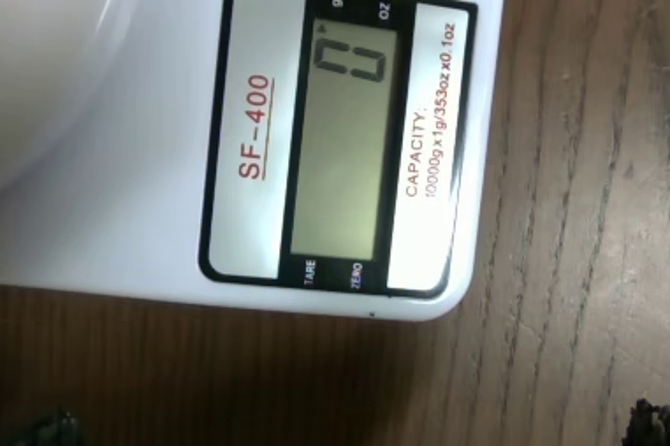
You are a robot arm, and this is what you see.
[request] is the display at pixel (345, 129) too wide for a gripper opening of 3 centimeters? Write 1 for yes and 0 for no.
[reply] 0
[request] Relative to the scale at pixel (255, 179), where is the display at pixel (345, 129) along the camera's left/right, up/down and forward/back axes?
[reply] right by 1.9 centimeters, up by 1.2 centimeters and forward by 0.3 centimeters
